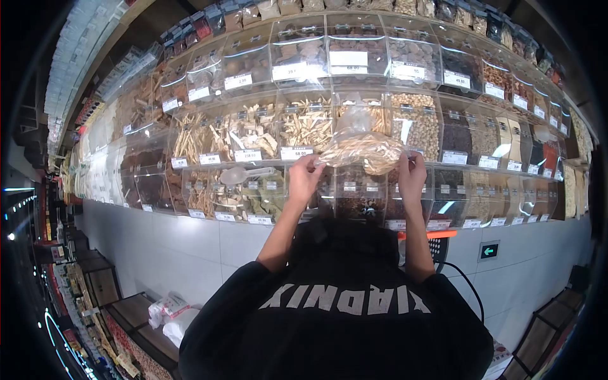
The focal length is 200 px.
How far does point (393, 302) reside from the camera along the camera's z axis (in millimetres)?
230

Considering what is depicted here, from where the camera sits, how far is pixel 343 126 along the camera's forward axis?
58.1 cm

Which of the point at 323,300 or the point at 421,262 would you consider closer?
the point at 323,300

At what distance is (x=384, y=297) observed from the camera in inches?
9.48

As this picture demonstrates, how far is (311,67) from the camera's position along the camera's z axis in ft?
1.574

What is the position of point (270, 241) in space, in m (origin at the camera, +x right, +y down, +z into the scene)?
(-0.088, 0.112, 0.441)

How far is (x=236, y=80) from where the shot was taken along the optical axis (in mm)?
513

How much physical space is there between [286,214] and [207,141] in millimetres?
513

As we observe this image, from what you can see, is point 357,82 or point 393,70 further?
point 357,82

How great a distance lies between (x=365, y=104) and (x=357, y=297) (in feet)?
1.821

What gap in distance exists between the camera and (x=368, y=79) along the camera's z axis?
0.472 metres

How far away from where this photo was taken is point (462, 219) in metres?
0.564

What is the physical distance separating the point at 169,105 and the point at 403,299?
0.925 m

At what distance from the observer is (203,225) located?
1.620m

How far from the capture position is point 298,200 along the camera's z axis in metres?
0.472

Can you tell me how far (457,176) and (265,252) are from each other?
2.326ft

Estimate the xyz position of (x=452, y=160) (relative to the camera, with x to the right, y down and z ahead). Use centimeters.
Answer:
(45.5, -10.5, 48.9)

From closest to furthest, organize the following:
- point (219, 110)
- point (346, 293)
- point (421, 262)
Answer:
point (346, 293) → point (421, 262) → point (219, 110)

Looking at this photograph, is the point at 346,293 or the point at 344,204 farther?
the point at 344,204

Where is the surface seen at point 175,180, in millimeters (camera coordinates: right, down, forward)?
(-732, -74, 899)

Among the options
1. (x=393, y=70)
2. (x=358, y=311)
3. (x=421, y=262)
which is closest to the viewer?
(x=358, y=311)

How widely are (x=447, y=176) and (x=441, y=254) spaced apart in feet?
1.390

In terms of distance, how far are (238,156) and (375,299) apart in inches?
22.66
